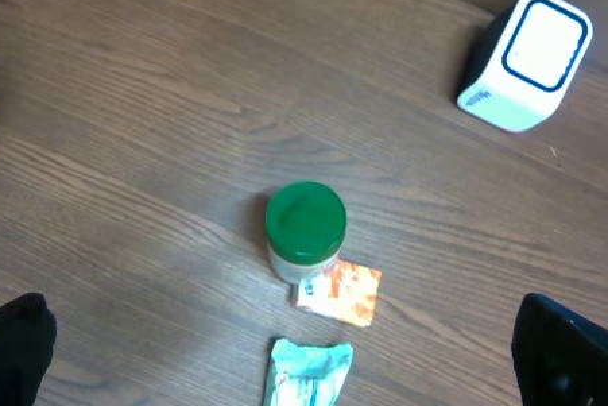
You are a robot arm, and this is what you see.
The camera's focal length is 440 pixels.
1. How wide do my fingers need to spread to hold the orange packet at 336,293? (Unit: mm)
70 mm
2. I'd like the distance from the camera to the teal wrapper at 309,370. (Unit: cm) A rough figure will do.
39 cm
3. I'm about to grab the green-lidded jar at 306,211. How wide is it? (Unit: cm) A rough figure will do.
6 cm
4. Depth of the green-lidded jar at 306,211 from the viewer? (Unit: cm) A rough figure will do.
36 cm
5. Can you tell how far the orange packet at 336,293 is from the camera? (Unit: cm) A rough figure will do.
40 cm
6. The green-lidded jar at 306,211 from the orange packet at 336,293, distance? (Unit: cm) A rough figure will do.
10 cm
